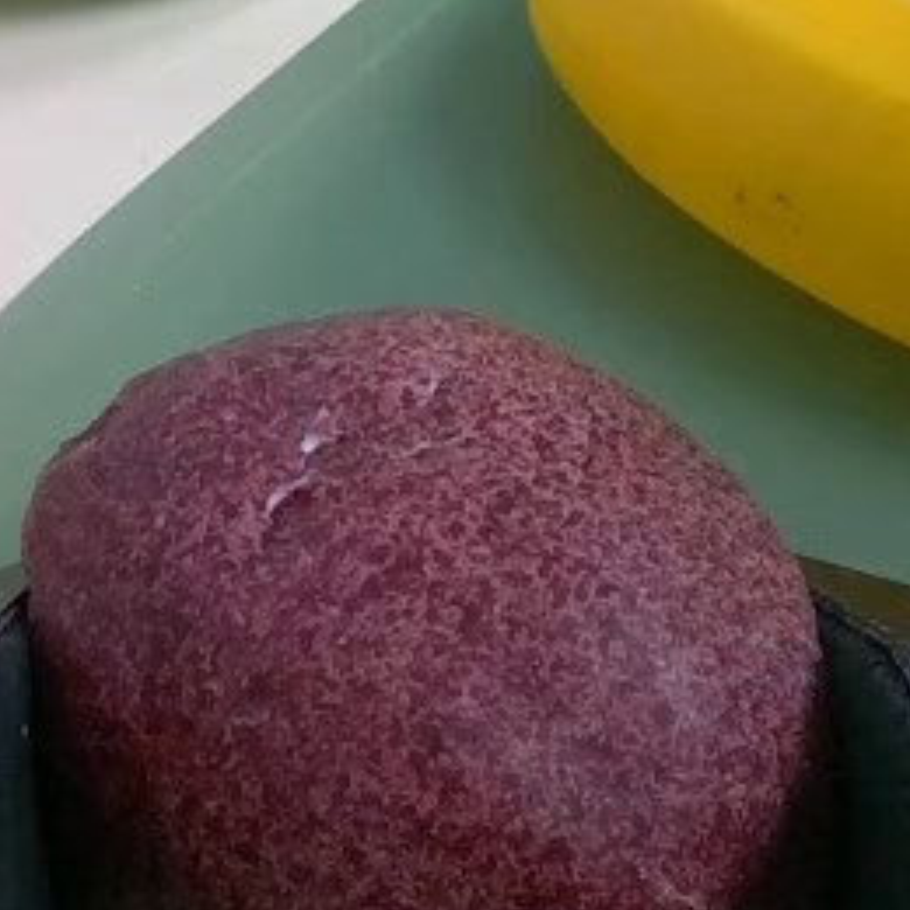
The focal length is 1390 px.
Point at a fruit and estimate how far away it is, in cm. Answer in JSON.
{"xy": [432, 691], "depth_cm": 7.6}
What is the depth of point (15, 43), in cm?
20.1
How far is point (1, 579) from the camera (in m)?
0.096
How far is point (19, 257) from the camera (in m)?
0.176
